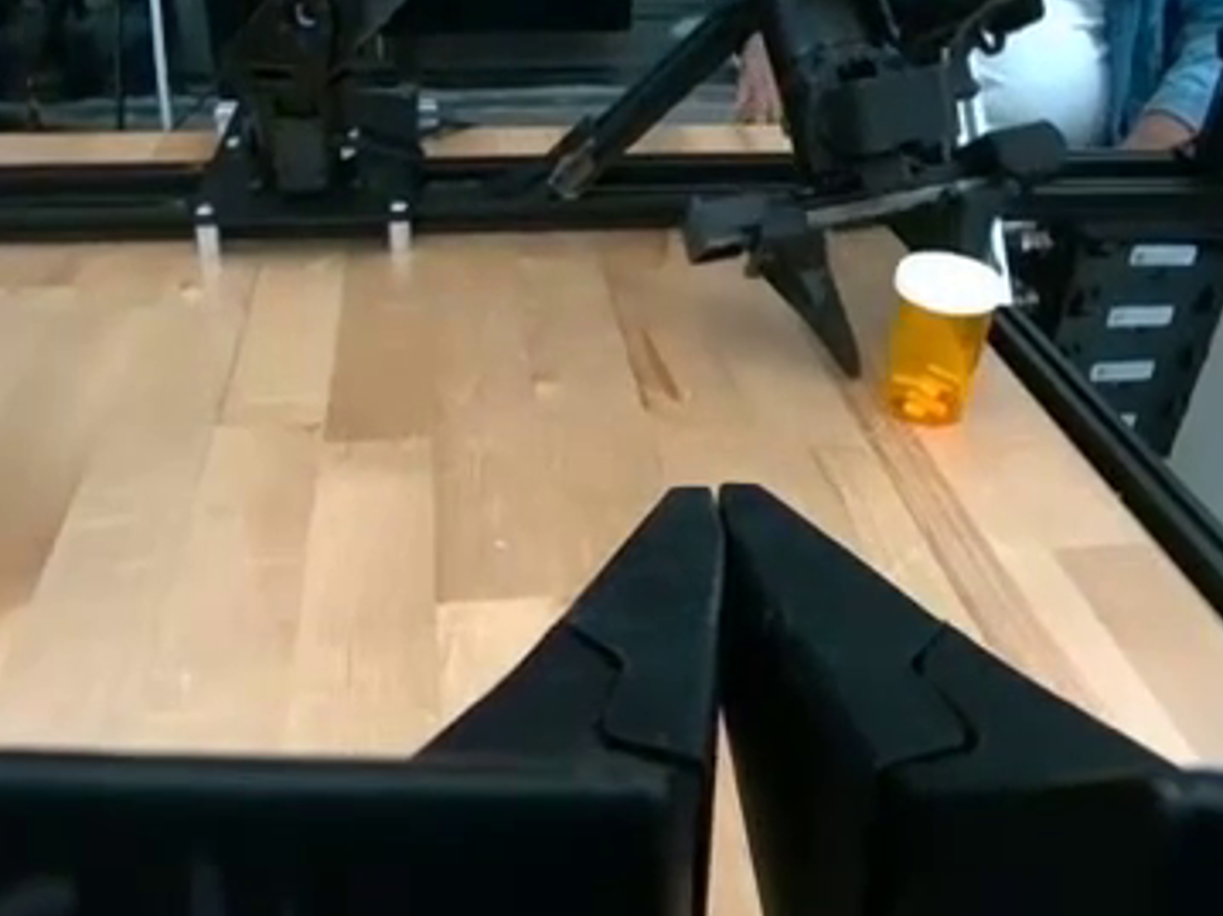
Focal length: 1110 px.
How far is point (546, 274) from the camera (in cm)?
60.7
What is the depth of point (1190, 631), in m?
0.387
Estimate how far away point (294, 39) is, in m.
0.576
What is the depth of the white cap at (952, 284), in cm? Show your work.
Real size ≈ 4.8 cm
Endpoints: (894, 284), (1006, 284)
Size in the image = 1006 − 894 = 112 px
Distance = focal length × real size ÷ size in the image = 1110 × 4.8 ÷ 112 = 47.6 cm
